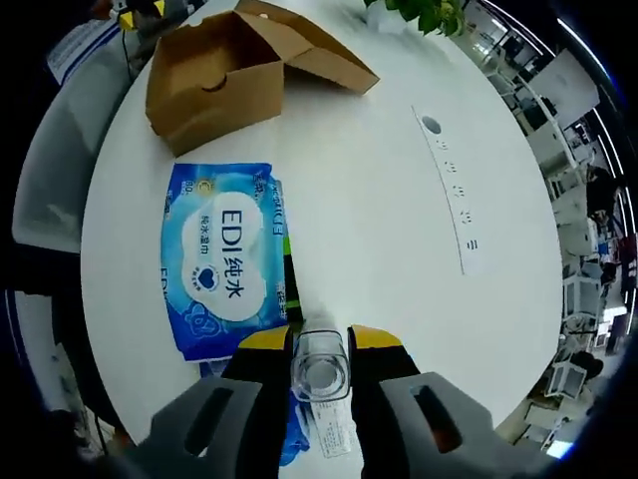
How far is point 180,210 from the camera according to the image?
0.517 feet

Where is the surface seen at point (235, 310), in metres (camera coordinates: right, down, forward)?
(-0.069, 0.061, 0.155)

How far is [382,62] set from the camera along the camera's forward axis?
1.047 ft

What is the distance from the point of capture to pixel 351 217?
0.752 ft

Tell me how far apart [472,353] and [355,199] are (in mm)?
291

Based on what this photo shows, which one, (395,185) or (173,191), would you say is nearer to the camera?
(173,191)

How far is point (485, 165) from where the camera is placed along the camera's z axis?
300 millimetres

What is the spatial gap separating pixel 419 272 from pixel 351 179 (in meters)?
0.14

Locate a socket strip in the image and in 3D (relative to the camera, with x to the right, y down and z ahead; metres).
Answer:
[449, 165], at (0.206, -0.113, 0.275)

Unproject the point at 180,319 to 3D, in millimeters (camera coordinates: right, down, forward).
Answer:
(-118, 71, 140)

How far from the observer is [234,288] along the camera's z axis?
0.16 metres

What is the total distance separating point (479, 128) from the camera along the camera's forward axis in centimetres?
32.9

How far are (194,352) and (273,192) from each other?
0.527ft

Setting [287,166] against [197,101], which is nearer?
[197,101]

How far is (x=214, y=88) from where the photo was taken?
0.493ft

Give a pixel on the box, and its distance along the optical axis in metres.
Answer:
[214,85], 0.148 metres

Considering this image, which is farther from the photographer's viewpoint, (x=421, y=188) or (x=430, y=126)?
(x=430, y=126)

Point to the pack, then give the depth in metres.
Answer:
[224,259], 0.160 metres

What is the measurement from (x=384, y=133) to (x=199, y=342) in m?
0.33

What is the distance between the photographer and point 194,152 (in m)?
0.22
